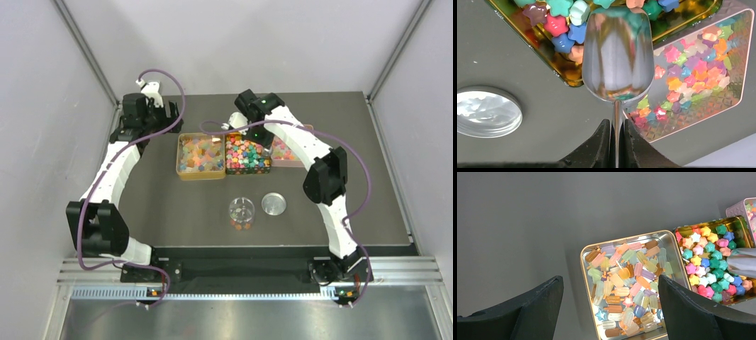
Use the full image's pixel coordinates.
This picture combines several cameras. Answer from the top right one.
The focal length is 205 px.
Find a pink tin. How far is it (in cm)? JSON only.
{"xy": [742, 46], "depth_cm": 25.3}
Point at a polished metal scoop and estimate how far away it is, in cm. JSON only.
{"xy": [617, 51], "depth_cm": 12.6}
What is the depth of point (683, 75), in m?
0.303
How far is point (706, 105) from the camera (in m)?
0.342
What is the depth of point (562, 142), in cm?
35.3
